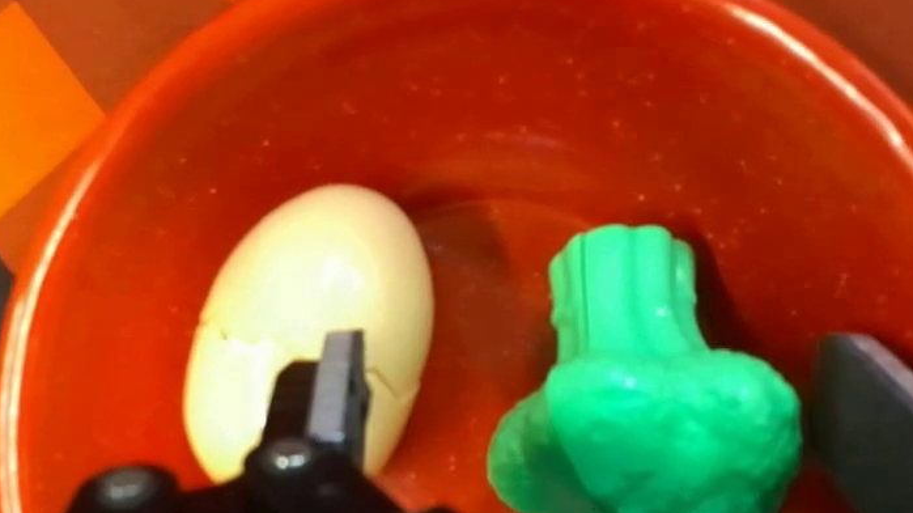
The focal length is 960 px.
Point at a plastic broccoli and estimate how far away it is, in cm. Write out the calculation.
Location: (648, 452)
Edge pixels: (551, 370), (800, 451)
Apparent span = sqrt((800 - 551)^2 + (451 - 370)^2) = 262 px
Physical span: about 3.9 cm
Depth = focal length * physical span / apparent span = 960 * 3.9 / 262 = 14.3 cm
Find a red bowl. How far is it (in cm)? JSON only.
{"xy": [531, 79], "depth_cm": 17.4}
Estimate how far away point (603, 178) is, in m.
0.188
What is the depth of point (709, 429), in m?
0.141
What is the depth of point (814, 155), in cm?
14.9
